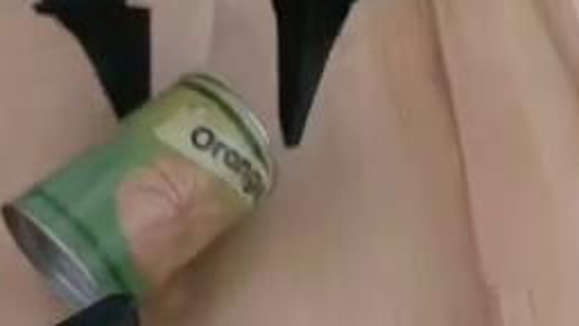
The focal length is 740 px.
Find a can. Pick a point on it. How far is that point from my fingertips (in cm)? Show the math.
Where the fingertips would meet: pixel (390, 320), depth ≈ 10.9 cm
Can: pixel (139, 202), depth ≈ 28.2 cm
Ahead = object depth − fingertip depth = 28.2 − 10.9 = 17.3 cm
Right of the fingertips ≈ -7.9 cm
Down from the fingertips ≈ -1.6 cm
Distance = √(ahead² + right² + down²) = √(17.3² + (-7.9)² + (-1.6)²) = 19.1 cm
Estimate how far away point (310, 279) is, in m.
0.339
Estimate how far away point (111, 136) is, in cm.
30.0
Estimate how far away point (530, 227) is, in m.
0.364
